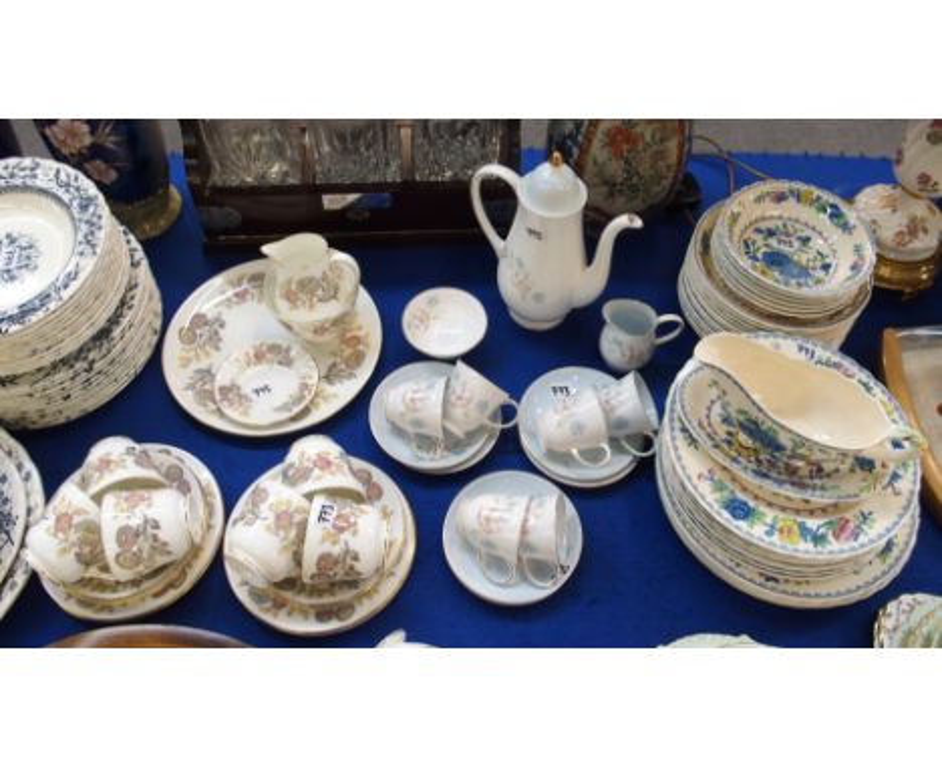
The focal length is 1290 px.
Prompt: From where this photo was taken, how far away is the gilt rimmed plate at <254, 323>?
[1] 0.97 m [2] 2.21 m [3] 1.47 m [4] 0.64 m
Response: [3] 1.47 m

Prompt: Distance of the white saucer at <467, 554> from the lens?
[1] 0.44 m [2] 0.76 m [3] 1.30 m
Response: [3] 1.30 m

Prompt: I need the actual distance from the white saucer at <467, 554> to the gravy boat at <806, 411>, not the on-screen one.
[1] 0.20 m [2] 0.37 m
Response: [2] 0.37 m

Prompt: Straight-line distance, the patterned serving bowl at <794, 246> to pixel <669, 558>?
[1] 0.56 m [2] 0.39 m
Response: [2] 0.39 m

